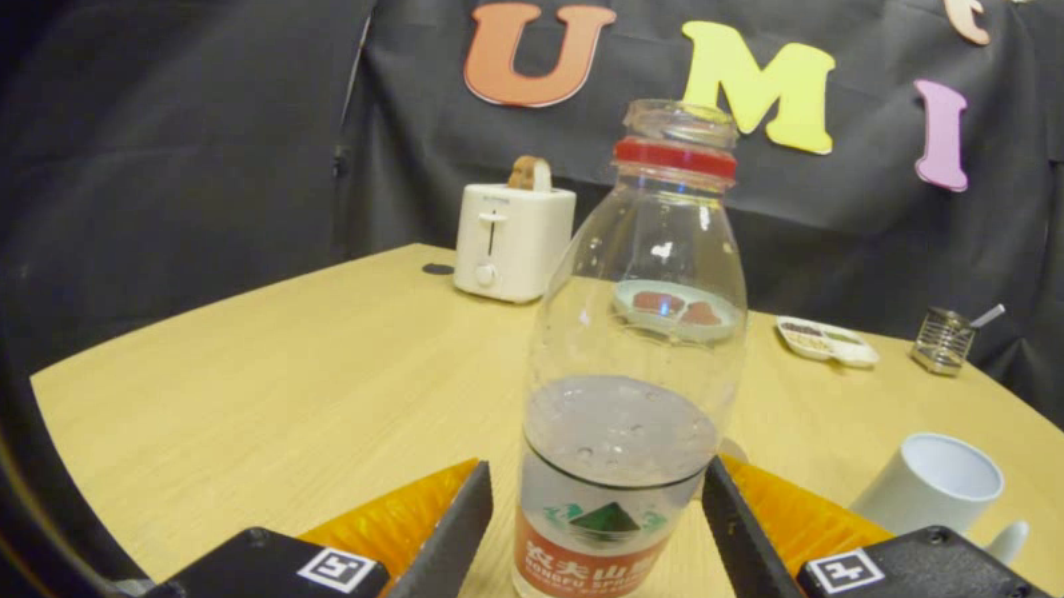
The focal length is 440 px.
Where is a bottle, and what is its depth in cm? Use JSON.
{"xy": [636, 355], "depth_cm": 10.1}
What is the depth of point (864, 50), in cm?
67.1
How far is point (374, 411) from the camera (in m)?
0.28
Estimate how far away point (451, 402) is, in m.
0.32
